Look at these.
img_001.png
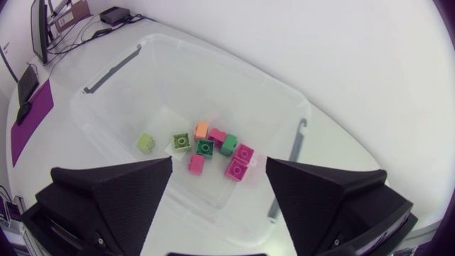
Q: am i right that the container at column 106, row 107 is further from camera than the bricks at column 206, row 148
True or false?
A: False.
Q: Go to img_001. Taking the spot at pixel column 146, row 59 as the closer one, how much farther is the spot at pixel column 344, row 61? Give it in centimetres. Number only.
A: 4.3
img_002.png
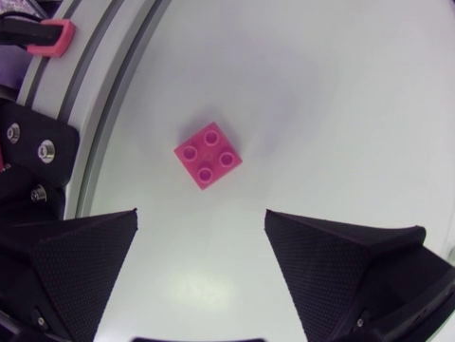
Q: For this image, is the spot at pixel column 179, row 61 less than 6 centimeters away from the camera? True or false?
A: False.
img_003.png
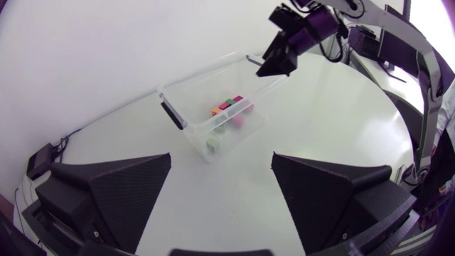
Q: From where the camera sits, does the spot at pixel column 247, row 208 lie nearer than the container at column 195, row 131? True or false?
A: False.
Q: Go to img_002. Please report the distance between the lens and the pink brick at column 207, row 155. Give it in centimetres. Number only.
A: 13.4
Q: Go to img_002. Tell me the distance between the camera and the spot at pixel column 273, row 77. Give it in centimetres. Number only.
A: 15.1
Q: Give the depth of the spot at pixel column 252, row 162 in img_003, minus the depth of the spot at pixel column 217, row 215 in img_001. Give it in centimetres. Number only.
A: 14.6
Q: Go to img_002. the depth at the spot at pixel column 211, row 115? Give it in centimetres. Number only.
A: 15.0
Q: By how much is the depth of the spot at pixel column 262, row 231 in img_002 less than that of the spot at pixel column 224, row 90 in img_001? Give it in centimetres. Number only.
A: 8.3
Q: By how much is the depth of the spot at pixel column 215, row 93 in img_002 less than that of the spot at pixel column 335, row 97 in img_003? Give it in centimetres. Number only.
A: 40.8
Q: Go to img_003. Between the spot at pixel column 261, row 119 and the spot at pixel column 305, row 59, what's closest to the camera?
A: spot at pixel column 261, row 119
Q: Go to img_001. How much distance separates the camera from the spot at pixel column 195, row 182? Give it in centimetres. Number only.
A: 28.7
